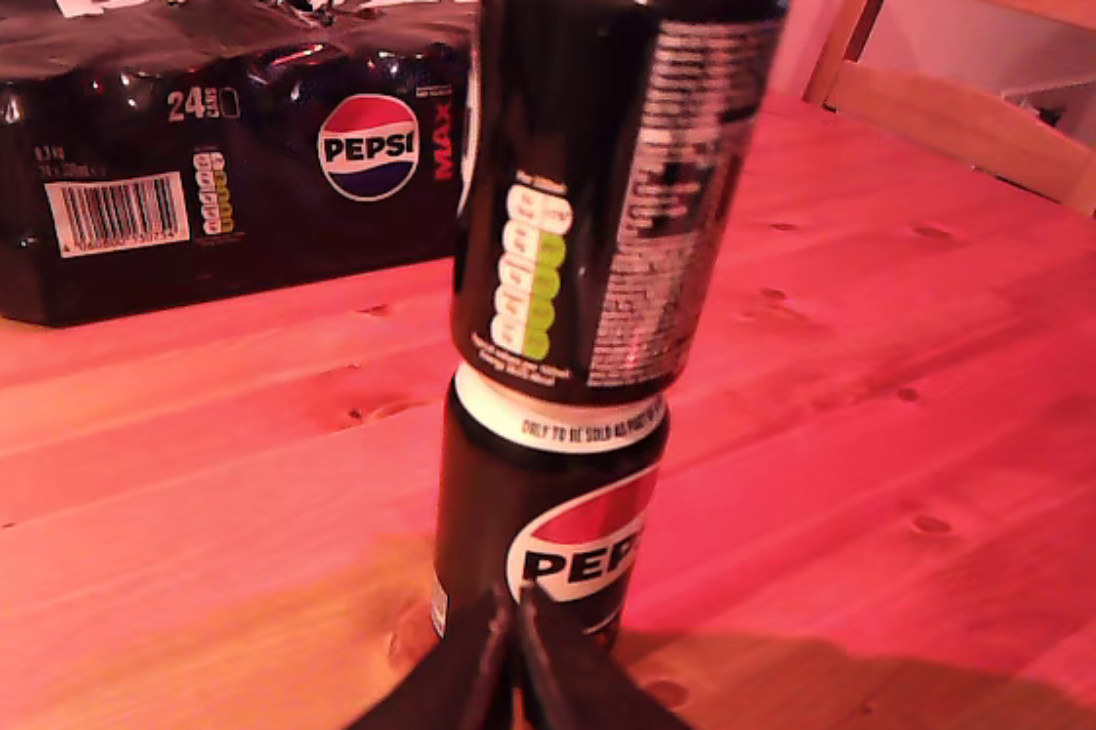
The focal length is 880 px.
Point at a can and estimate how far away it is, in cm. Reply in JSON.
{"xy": [620, 65], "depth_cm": 16.6}
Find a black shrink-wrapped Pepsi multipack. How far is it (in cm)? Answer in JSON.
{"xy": [161, 133], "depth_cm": 42.0}
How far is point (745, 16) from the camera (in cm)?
16.6
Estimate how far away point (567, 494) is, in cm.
23.2
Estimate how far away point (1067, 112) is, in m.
1.41
